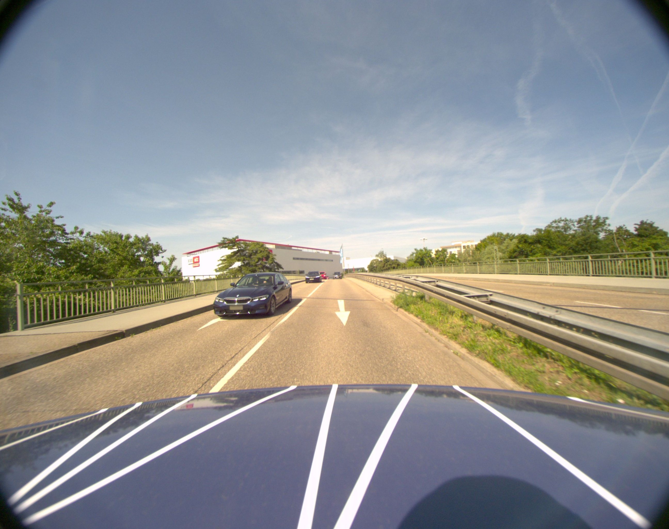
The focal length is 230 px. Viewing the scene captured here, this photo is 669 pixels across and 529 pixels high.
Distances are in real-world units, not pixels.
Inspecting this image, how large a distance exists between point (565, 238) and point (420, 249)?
2891 centimetres

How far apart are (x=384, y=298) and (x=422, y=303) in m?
3.49

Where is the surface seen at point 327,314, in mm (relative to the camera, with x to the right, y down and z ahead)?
(-301, 1669, 8227)

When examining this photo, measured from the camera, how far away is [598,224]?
4463cm

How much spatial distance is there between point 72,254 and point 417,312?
20.6 m

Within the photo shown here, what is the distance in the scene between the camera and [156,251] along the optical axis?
175 ft

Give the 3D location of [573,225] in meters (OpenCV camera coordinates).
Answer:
(50.24, -8.85, 49.65)

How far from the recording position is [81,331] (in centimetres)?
638

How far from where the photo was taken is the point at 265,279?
9118 millimetres

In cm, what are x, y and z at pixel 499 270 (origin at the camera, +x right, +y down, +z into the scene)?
(1389, 26, 1989)

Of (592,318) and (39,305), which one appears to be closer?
(592,318)

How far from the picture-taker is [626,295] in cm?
883

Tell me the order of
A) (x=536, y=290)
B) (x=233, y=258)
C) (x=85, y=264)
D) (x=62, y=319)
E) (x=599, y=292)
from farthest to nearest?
(x=233, y=258) > (x=85, y=264) > (x=536, y=290) > (x=599, y=292) > (x=62, y=319)

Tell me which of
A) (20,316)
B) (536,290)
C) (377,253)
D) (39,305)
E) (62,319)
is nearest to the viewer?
(20,316)

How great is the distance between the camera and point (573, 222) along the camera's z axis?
4873 centimetres

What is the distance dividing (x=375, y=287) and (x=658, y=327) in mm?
12071

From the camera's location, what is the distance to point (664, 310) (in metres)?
6.80

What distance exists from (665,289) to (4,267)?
25.5 m

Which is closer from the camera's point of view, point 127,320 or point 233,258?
point 127,320

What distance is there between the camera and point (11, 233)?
1205cm

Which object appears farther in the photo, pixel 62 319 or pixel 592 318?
pixel 62 319

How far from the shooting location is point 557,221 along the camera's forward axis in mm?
50120

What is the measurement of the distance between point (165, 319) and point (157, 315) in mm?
1209
